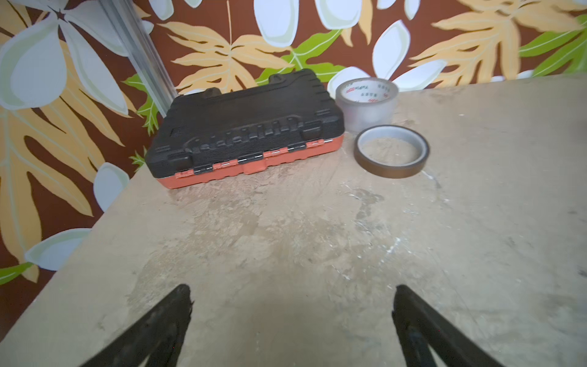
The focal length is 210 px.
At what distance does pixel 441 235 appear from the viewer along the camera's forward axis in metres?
0.199

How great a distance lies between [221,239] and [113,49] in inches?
15.40

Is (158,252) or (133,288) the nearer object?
(133,288)

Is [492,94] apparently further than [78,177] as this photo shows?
Yes

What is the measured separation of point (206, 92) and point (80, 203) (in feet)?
0.815

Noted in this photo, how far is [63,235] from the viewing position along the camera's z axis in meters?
0.281

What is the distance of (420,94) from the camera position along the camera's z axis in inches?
15.13

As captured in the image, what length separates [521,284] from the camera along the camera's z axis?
0.538ft

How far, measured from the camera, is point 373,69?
41.9cm

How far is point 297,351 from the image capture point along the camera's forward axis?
0.155 meters

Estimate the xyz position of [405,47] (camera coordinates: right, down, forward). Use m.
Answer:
(0.213, -0.237, 0.388)

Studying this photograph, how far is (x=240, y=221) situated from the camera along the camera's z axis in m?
0.243

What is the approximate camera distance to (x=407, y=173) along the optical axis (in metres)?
0.250

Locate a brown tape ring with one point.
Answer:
(391, 151)

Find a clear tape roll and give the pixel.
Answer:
(367, 102)

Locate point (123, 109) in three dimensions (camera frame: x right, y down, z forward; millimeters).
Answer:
(-312, -123, 379)

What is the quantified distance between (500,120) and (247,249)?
1.292 feet

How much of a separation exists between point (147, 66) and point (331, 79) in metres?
0.374

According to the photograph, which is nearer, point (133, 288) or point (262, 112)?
point (133, 288)
